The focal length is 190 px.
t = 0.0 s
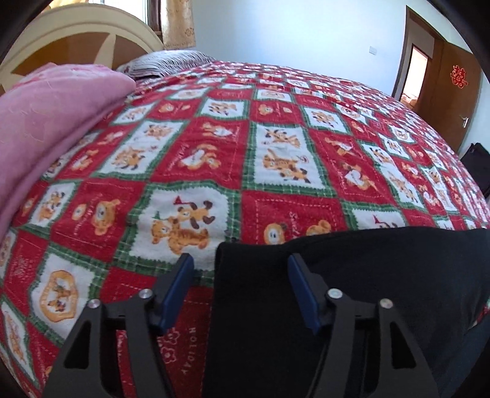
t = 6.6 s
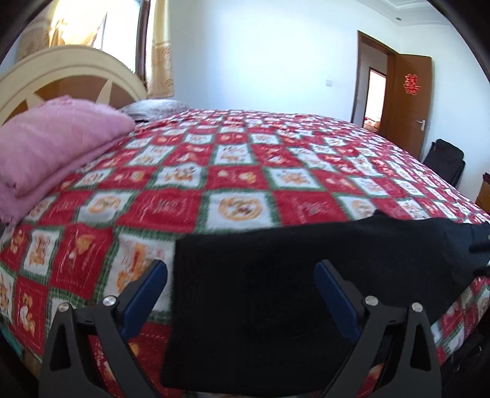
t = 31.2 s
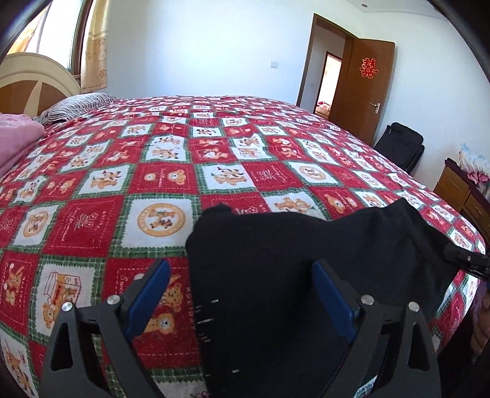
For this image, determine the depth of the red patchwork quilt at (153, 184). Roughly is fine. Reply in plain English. The estimated depth of the red patchwork quilt at (153, 184) from the camera is 238 mm.
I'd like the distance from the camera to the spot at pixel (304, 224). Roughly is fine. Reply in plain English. The camera depth at the spot at pixel (304, 224) is 161 mm.
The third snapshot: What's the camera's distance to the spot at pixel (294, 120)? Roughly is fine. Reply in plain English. The estimated depth of the spot at pixel (294, 120) from the camera is 807 mm.
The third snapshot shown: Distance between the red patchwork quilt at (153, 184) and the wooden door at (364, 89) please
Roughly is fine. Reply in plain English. A straight line from the red patchwork quilt at (153, 184) to the wooden door at (364, 89) would be 2953 mm long.
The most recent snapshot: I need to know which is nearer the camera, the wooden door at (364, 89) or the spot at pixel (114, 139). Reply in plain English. Of the wooden door at (364, 89) and the spot at pixel (114, 139), the one in front from the camera's view is the spot at pixel (114, 139).
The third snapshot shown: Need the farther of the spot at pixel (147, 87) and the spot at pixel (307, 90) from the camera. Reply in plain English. Depth comparison of the spot at pixel (147, 87) and the spot at pixel (307, 90): the farther is the spot at pixel (307, 90).
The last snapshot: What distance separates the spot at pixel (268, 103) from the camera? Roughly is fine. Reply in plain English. The range from the camera to the spot at pixel (268, 103) is 1154 mm.
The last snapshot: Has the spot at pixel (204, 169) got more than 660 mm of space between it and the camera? No
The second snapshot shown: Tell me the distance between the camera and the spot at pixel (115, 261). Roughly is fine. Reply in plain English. In camera coordinates, the spot at pixel (115, 261) has a depth of 155 mm.
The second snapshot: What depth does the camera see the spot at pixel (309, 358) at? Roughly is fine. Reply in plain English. The range from the camera to the spot at pixel (309, 358) is 93 mm.
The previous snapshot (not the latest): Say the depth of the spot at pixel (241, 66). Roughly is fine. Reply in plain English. The spot at pixel (241, 66) is at a depth of 1803 mm.
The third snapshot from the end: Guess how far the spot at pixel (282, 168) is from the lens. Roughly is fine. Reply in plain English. The z-distance from the camera to the spot at pixel (282, 168) is 199 mm.
